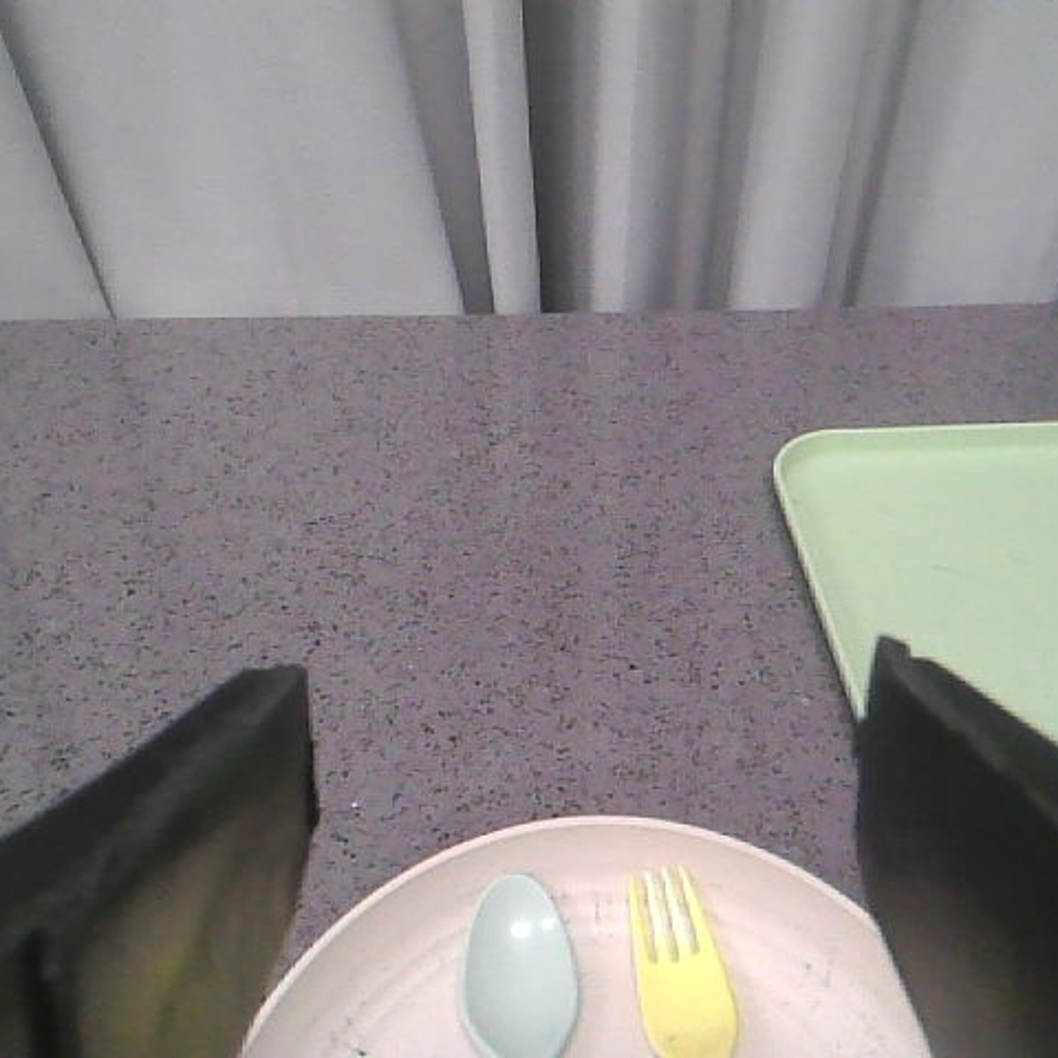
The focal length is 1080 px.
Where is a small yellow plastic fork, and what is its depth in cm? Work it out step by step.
Pixel: (682, 970)
Endpoints: (634, 977), (722, 955)
Size in pixels = sqrt((722 - 634)^2 + (977 - 955)^2) = 91 px
Physical size: about 2.6 cm
Distance = focal length * physical size / size in pixels = 1080 * 2.6 / 91 = 30.9 cm
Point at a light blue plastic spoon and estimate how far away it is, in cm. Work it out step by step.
Pixel: (523, 970)
Endpoints: (463, 965), (576, 965)
Size in pixels = 576 - 463 = 113 px
Physical size: about 3.2 cm
Distance = focal length * physical size / size in pixels = 1080 * 3.2 / 113 = 30.6 cm
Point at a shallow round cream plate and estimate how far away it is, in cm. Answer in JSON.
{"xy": [578, 937], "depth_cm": 32.3}
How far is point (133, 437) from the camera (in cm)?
51.8
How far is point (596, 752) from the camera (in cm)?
37.7
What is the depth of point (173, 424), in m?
0.528
